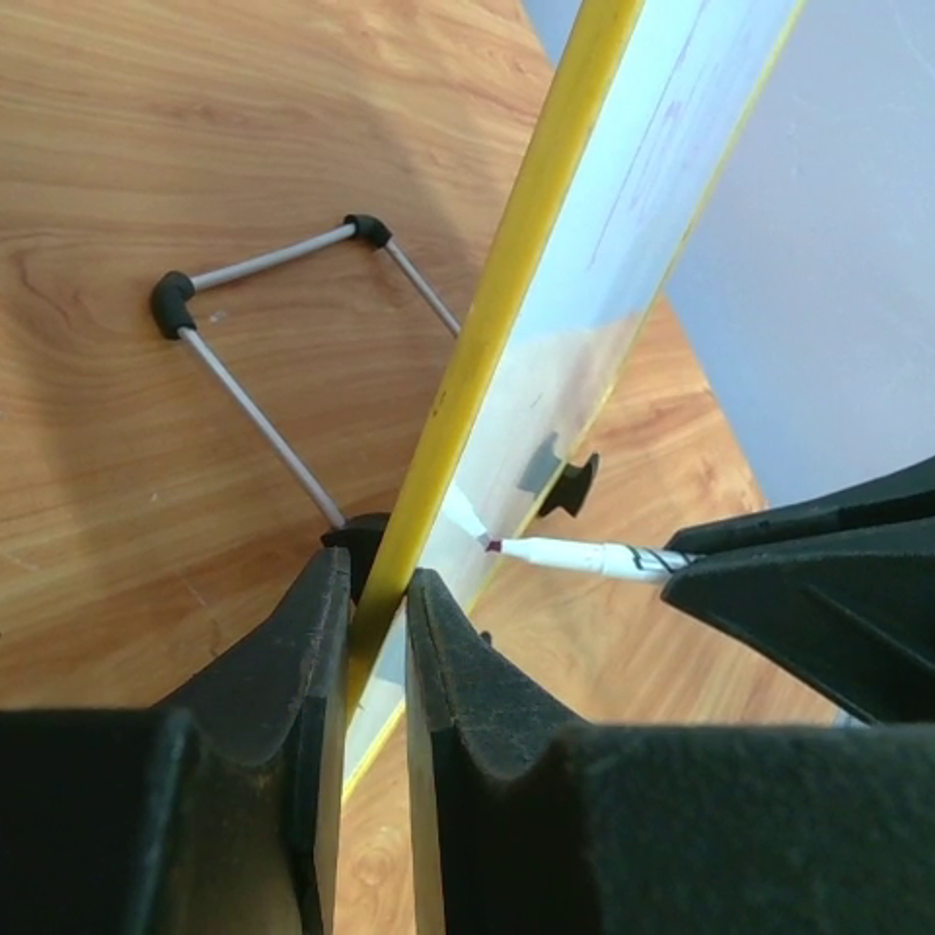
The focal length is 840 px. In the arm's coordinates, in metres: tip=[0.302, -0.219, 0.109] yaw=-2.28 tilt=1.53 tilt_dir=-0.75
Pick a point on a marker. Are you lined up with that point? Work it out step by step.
Marker: at (612, 560)
Spot straight below the gripper: (379, 580)
Error right in the picture ≈ 0.098 m
Error up in the picture ≈ 0.050 m
Picture right, in the arm's axes = (cos(yaw), sin(yaw)) = (cos(-2.28), sin(-2.28)) = (-0.651, -0.759)
Picture up, in the arm's axes = (-sin(yaw), cos(yaw)) = (0.759, -0.651)
Move = error right * picture right + error up * picture up = 0.098 * (-0.651, -0.759) + 0.050 * (0.759, -0.651) = (-0.026, -0.107) m
Goal = tip + move = (0.302, -0.219) + (-0.026, -0.107) = (0.276, -0.326) m
Distance to move = sqrt((-0.026)^2 + (-0.107)^2) = 0.110 m
Lined up (within 0.02 m)? 0.110 >= 0.02, so no
